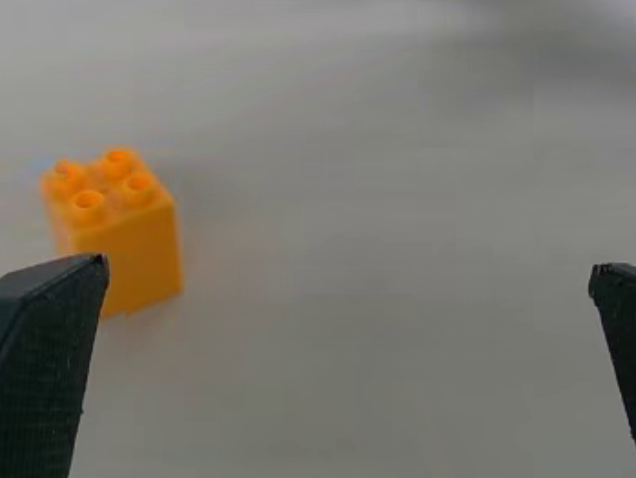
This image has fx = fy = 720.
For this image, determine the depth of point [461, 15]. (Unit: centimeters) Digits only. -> 40
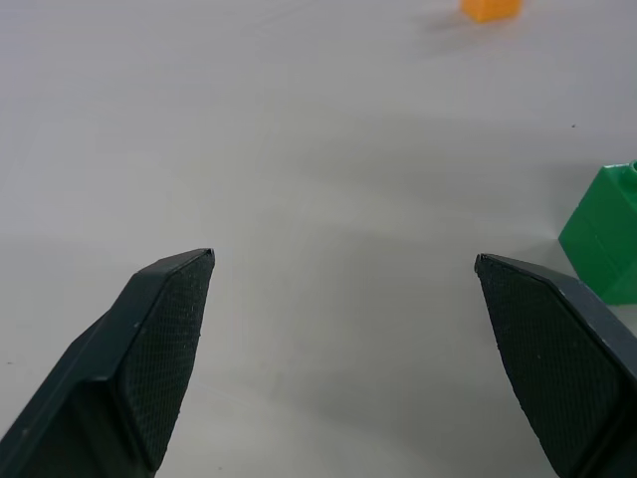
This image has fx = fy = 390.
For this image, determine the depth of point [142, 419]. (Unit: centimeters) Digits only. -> 6
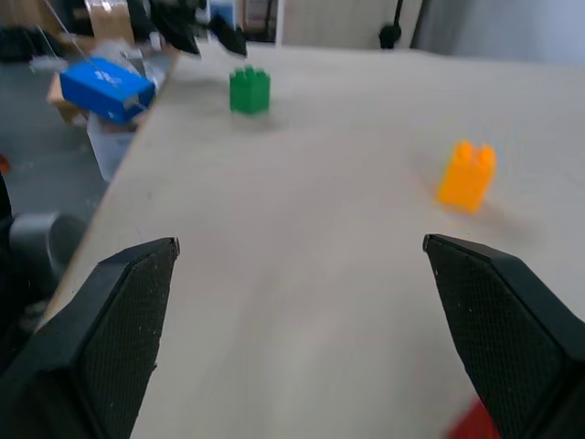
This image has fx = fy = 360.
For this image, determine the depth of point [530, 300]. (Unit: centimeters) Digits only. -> 6
